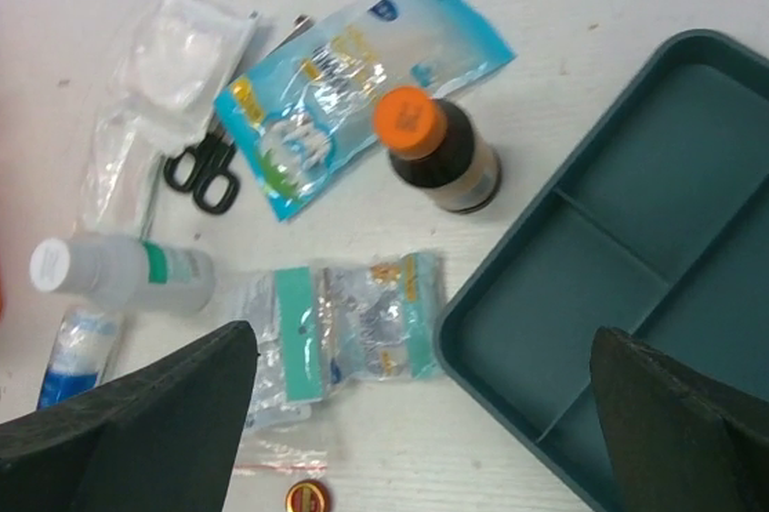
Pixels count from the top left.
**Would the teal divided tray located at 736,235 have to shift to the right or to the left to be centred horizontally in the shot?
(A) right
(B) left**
B

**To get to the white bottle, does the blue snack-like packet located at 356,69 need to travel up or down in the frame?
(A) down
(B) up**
A

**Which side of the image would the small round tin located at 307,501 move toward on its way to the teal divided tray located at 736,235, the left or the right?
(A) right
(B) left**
A

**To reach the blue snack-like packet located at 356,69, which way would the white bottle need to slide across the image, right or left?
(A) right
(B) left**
A

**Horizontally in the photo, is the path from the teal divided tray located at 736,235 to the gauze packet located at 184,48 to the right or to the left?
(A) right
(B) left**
B

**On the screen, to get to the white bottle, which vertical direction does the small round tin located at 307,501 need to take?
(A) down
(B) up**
B

